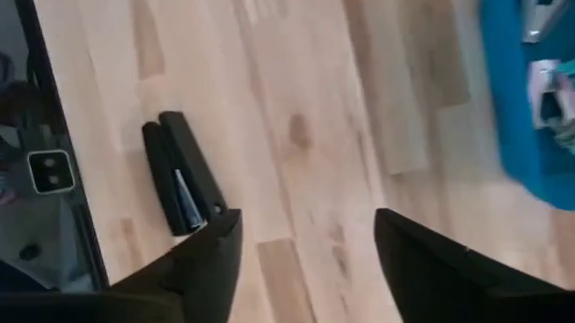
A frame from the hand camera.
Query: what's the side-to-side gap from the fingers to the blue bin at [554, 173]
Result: Right by 0.219 meters.
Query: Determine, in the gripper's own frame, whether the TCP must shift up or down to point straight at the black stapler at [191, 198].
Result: Down.
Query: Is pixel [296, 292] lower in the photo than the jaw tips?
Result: Yes.
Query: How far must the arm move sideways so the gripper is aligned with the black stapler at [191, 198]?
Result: Left by 0.098 meters.
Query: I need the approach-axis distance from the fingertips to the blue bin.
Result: 0.156 meters.
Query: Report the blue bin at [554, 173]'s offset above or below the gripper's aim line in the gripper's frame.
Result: Down by 0.046 meters.
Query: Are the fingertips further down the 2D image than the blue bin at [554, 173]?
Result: Yes.
